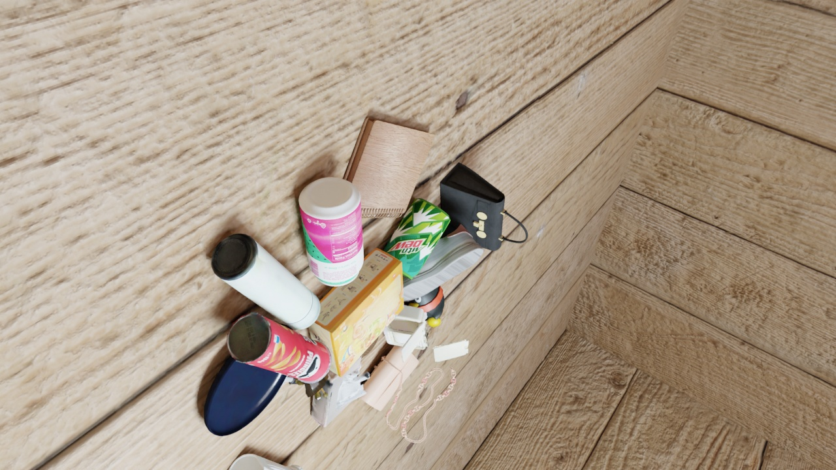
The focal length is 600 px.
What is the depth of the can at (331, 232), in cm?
91.0
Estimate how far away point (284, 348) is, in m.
0.875
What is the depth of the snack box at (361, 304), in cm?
110.2
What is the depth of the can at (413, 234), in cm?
117.1
